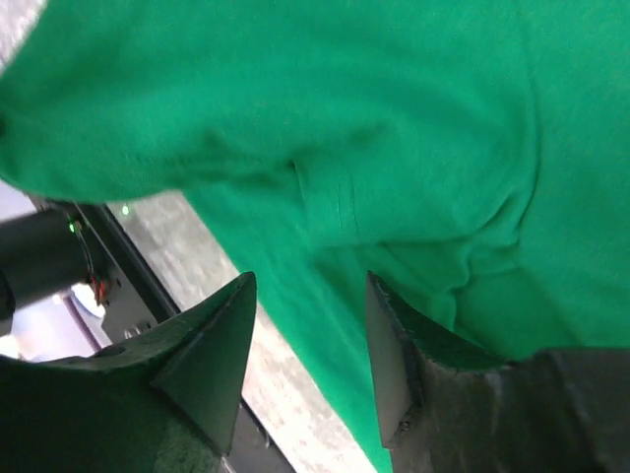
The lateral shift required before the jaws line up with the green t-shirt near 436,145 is 4 cm to the right.
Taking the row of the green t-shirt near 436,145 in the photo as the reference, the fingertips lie below it.
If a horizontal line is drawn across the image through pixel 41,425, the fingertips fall above it.
